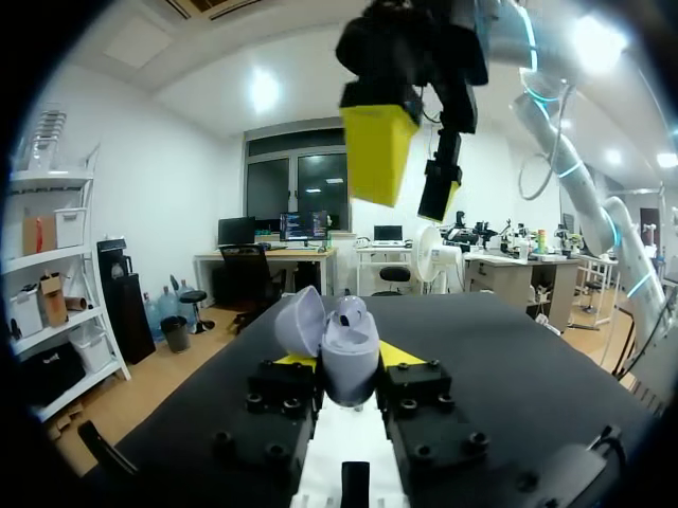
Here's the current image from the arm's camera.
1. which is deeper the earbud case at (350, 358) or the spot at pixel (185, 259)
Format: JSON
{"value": "spot at pixel (185, 259)"}
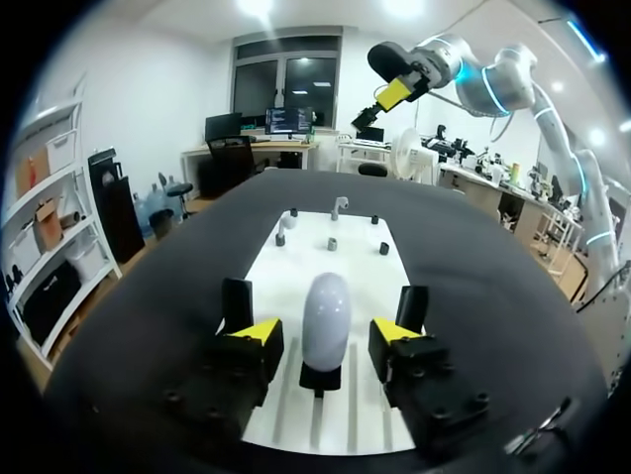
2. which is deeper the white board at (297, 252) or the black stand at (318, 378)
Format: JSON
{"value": "white board"}
